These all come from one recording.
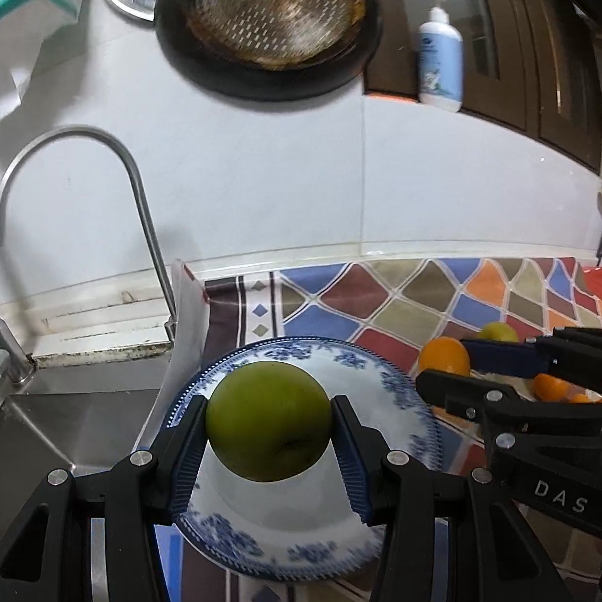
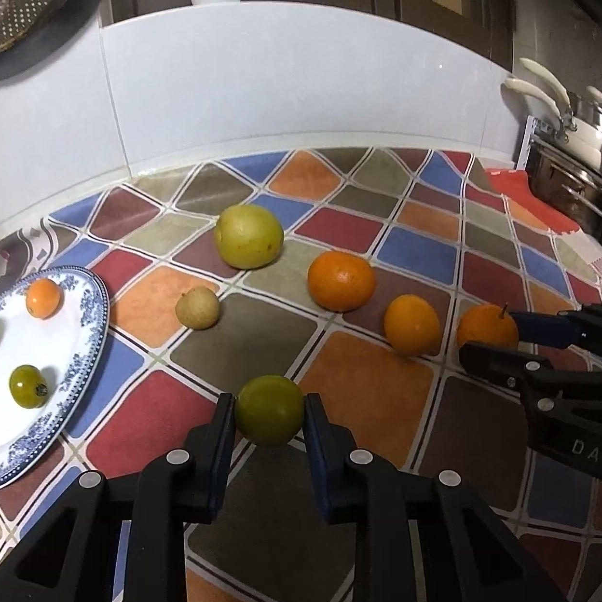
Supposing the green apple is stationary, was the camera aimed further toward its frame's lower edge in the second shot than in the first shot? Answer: Yes
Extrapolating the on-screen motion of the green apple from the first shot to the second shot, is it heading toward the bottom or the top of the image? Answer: The top
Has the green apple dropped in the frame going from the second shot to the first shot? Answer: Yes
